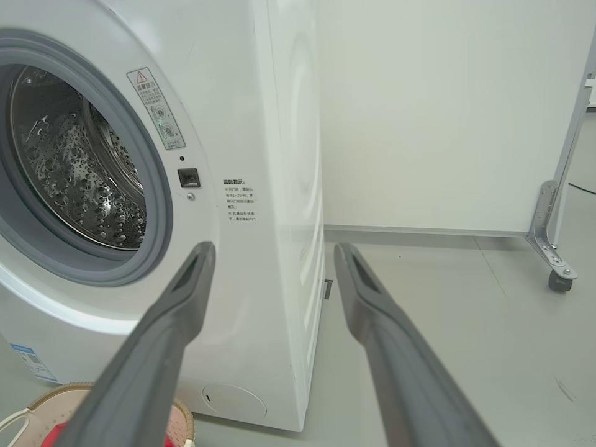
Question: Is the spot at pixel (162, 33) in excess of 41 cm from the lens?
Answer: No

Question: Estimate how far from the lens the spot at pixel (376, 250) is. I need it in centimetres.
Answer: About 104.3 cm from the camera.

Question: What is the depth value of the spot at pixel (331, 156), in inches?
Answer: The depth is 35.5 in.

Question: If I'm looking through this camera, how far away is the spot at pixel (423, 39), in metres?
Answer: Roughly 0.736 m from the viewpoint.

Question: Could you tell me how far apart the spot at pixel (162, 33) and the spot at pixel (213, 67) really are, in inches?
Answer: Straight line: 2.0 in.

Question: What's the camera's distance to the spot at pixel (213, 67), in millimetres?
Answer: Depth: 255 mm.

